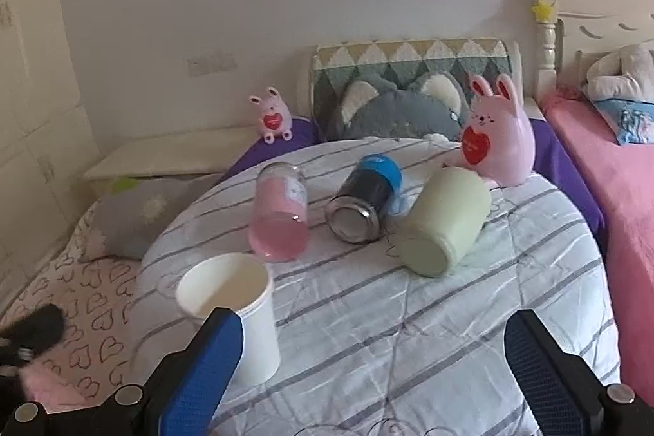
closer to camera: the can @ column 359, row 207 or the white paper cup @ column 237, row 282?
The white paper cup, it seems.
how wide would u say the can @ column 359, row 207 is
5.8 centimetres, roughly.
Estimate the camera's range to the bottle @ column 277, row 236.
Maybe 41.7 centimetres.
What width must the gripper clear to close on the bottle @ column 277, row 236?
It's about 5.9 centimetres across.
